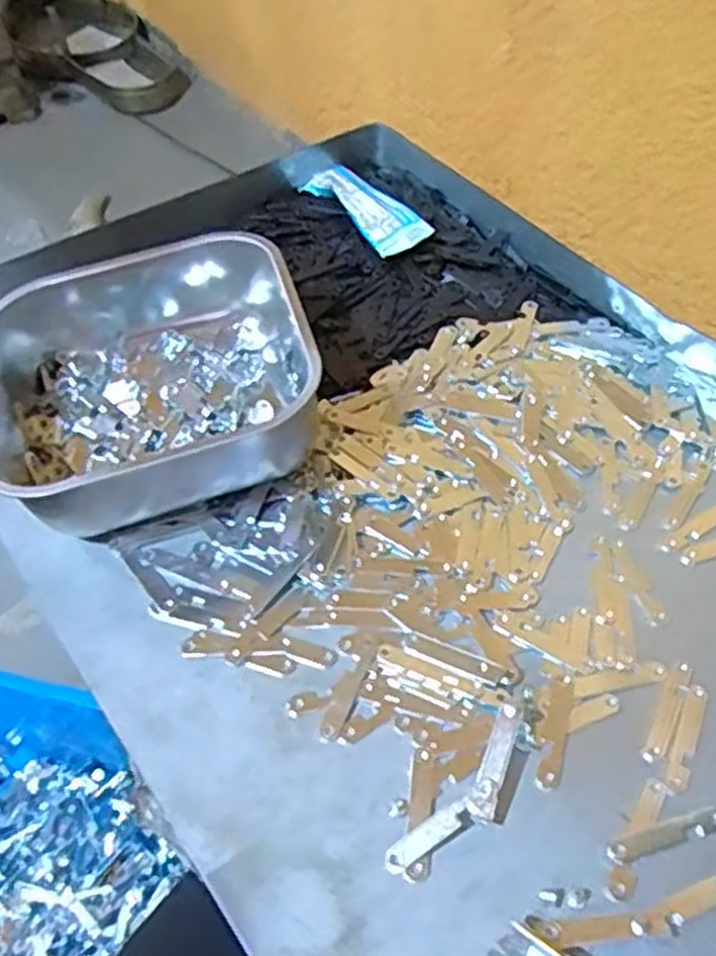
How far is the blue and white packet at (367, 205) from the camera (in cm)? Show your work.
Edge pixels: (319, 171), (412, 248)
Actual span ≈ 9.1 cm
Span in pixels = √((412 − 319)² + (248 − 171)²) = 121 px
Focal length ≈ 810 px
Distance from the camera = focal length × actual span ÷ span in pixels = 810 × 9.1 ÷ 121 = 60.9 cm
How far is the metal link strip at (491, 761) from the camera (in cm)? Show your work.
Edge pixels: (513, 702), (476, 821)
Actual span ≈ 5.4 cm
Span in pixels = √((513 − 476)² + (821 − 702)²) = 125 px
Distance from the camera = focal length × actual span ÷ span in pixels = 810 × 5.4 ÷ 125 = 35.0 cm
